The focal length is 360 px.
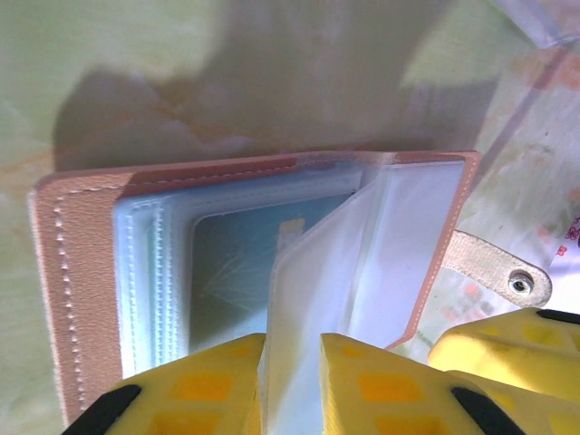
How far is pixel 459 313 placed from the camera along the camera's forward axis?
29.6cm

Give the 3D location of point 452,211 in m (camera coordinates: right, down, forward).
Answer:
(0.072, -0.003, 0.158)

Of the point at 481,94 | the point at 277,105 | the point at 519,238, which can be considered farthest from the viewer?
the point at 519,238

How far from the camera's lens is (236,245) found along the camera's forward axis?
8.2 cm

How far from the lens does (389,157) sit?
0.383ft

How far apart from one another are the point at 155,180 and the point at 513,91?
0.185 m

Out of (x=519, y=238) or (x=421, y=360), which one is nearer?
(x=421, y=360)

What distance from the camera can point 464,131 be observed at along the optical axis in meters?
0.161

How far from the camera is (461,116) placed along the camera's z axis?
0.154 metres

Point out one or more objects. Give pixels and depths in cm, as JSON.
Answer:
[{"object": "card holder", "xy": [82, 273], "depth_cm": 6.8}, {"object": "teal card", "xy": [237, 273], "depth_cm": 8.6}]

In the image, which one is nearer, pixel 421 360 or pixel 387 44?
pixel 387 44

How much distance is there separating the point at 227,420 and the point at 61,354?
0.133ft

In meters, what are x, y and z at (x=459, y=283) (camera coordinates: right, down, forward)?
(0.124, 0.048, 0.258)

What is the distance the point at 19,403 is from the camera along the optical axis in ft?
0.251

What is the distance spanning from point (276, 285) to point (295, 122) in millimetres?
43

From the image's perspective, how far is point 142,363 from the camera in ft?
0.268

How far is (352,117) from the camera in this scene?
4.25 inches

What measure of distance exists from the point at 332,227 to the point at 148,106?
5.8 centimetres
